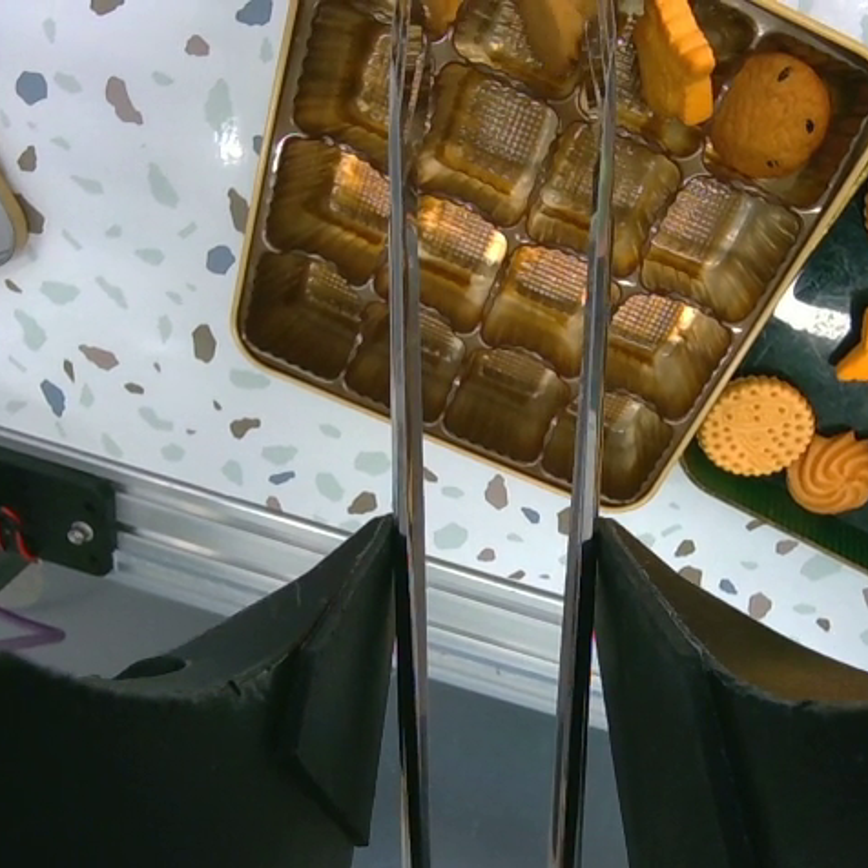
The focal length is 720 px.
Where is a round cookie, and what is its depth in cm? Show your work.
Position in the image: (772, 117)
Endpoints: (726, 94), (821, 142)
Size in pixels = sqrt((821 - 726)**2 + (142 - 94)**2) = 106 px
True size ~ 3.5 cm
Distance = focal length * true size / size in pixels = 720 * 3.5 / 106 = 23.8 cm
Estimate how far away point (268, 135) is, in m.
0.238
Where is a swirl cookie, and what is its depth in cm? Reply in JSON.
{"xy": [834, 478], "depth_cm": 31.4}
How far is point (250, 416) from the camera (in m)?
0.368
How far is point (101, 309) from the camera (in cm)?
34.9
